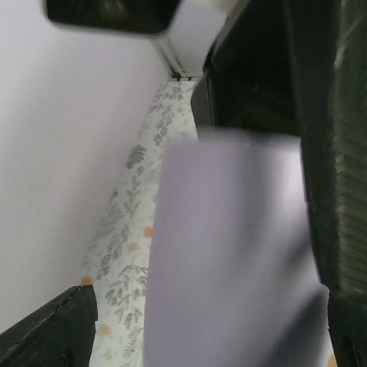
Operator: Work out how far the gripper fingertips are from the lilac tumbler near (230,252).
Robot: 17 mm.
